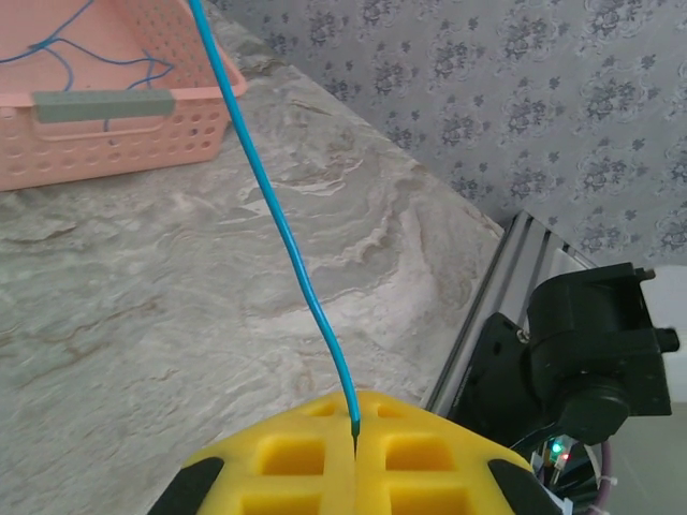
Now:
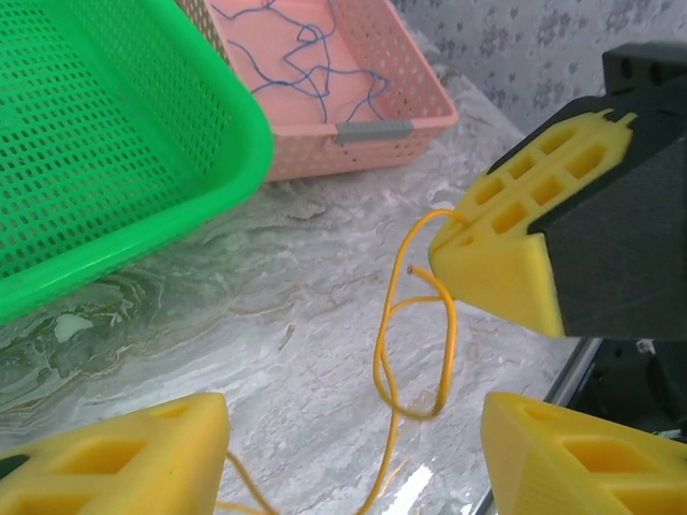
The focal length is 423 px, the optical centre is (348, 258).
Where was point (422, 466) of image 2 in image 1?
out of view
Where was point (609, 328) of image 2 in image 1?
moved
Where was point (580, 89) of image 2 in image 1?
[417, 68]
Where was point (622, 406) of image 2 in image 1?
[501, 416]
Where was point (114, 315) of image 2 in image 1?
out of view
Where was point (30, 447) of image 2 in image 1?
on the gripper
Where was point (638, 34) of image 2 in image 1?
[458, 1]
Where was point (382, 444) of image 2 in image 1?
out of view
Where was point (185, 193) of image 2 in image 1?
out of view
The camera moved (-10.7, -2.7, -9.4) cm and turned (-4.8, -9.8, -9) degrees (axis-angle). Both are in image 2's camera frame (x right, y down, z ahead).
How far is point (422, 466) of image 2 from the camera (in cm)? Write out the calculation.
Match in image 1: out of view, so can't triangulate
Depth by eye ≈ 32.4 cm
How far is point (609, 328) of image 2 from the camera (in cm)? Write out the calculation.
Match in image 1: it moved, so can't triangulate
Depth by eye ≈ 11.2 cm
